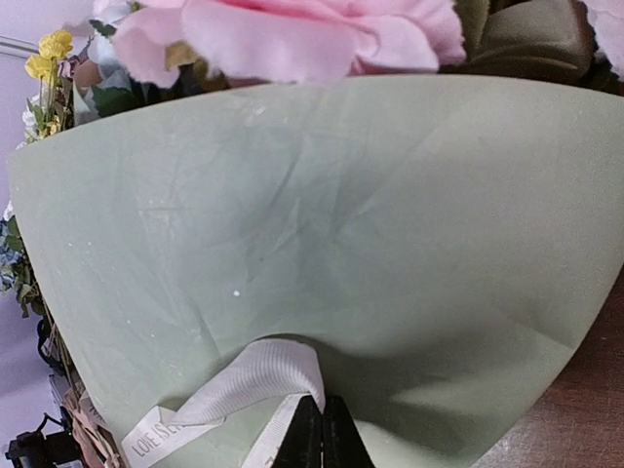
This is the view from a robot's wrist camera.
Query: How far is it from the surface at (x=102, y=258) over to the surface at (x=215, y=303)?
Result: approximately 0.053 meters
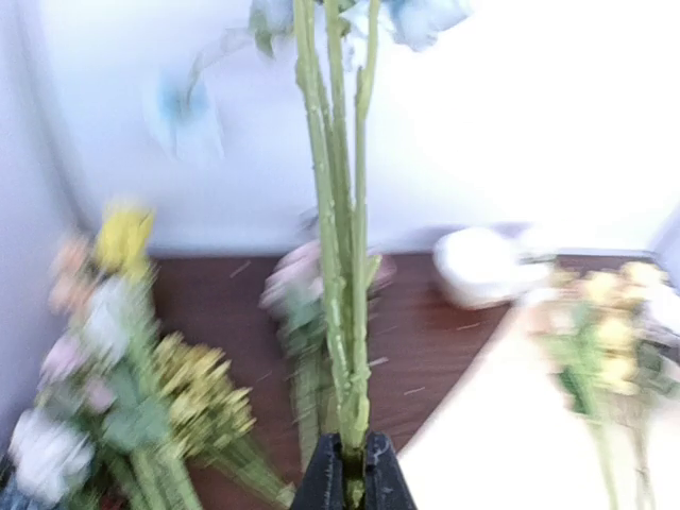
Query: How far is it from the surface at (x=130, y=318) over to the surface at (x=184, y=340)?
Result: approximately 0.080 meters
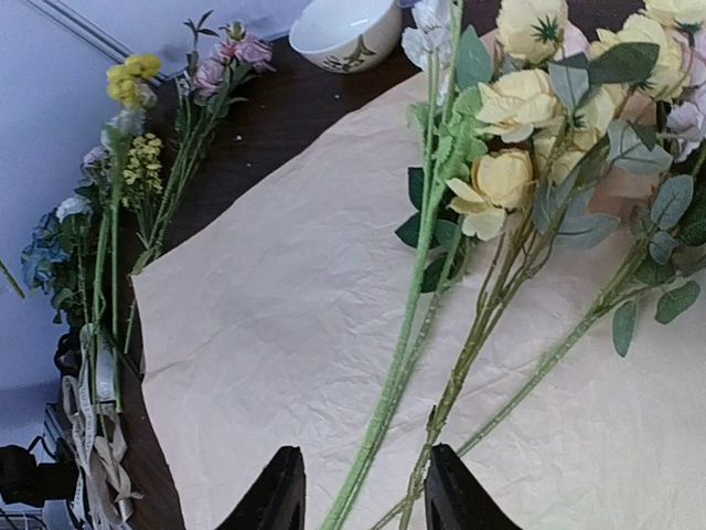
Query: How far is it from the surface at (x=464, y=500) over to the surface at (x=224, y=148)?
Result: approximately 0.452 meters
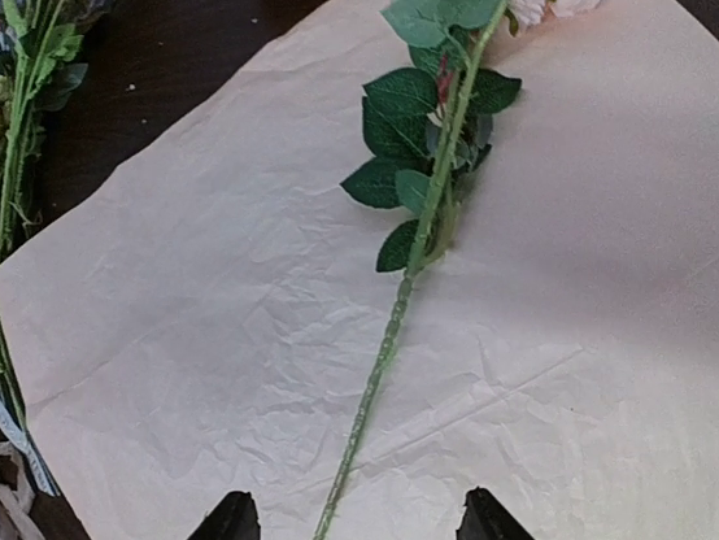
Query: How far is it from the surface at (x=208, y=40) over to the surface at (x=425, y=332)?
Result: approximately 0.283 meters
